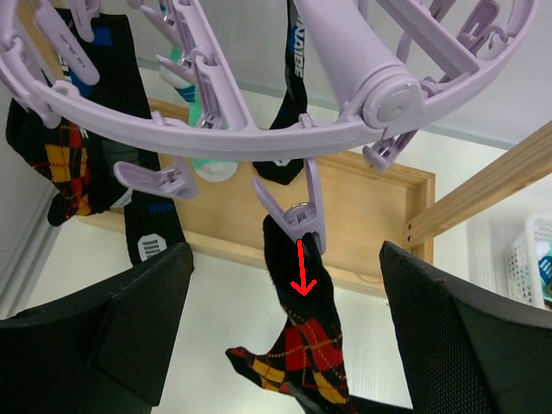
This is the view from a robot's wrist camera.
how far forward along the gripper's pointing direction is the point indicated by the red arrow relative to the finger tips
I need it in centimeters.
Close to 2.0 cm.
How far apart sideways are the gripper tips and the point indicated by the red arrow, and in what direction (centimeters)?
Approximately 1.5 cm to the right.
